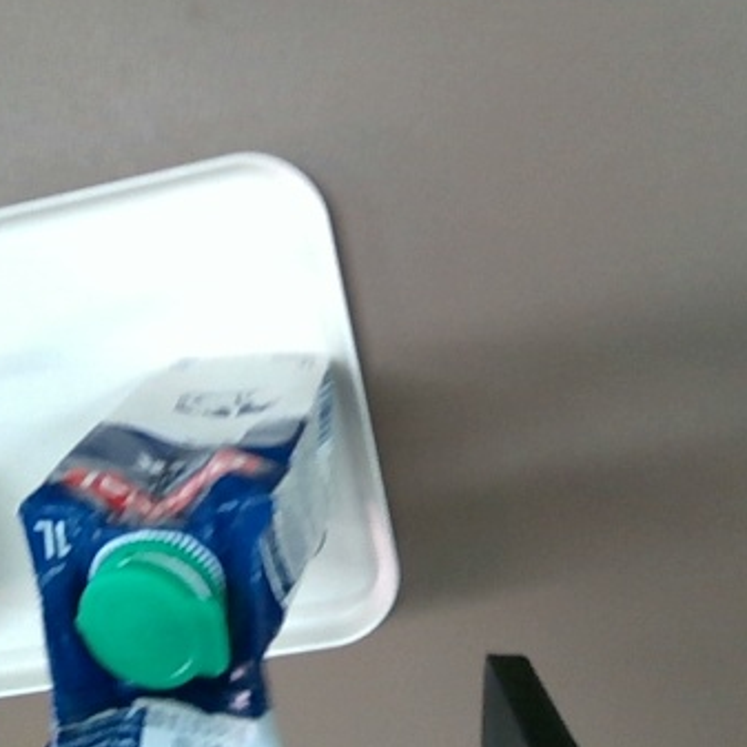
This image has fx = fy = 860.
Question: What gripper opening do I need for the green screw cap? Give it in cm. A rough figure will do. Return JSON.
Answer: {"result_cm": 3}

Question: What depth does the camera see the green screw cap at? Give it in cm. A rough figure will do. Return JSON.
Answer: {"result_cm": 19}

